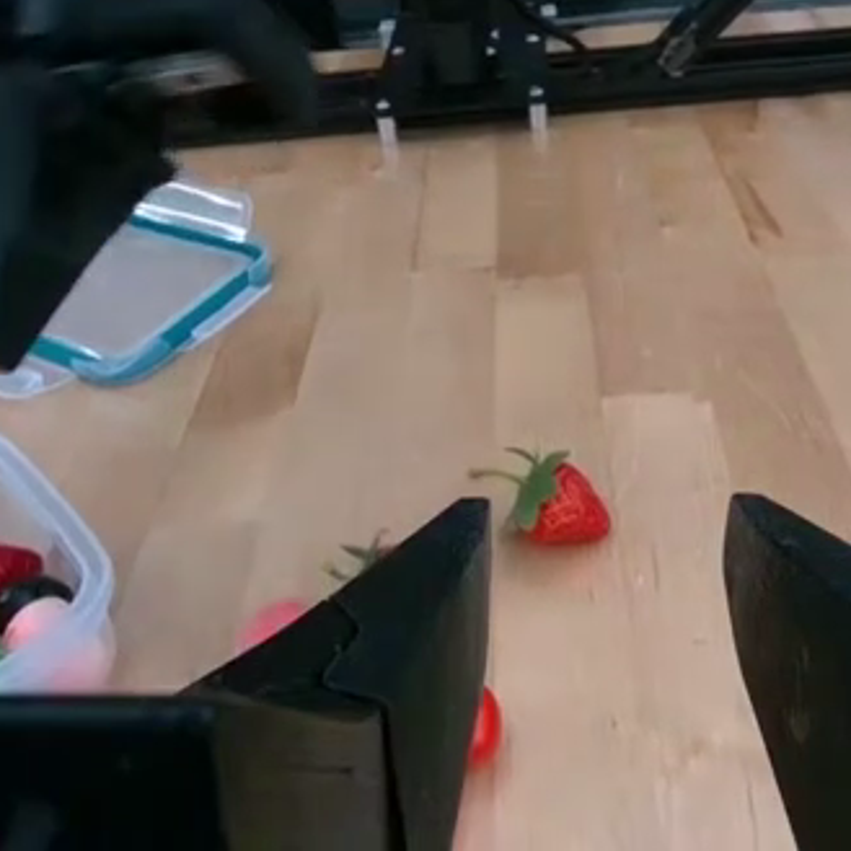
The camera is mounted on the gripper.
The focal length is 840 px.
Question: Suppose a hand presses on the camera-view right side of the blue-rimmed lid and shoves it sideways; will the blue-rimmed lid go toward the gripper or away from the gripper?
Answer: Away from the gripper.

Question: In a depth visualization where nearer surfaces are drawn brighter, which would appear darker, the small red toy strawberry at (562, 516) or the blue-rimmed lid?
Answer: The blue-rimmed lid.

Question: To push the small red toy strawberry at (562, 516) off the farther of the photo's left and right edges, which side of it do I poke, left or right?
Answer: Right.

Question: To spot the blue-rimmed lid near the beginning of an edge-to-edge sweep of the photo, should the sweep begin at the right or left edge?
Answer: Left.

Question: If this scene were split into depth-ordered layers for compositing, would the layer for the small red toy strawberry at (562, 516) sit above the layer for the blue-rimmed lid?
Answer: Yes.

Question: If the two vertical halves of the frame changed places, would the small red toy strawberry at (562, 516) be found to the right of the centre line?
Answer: No.

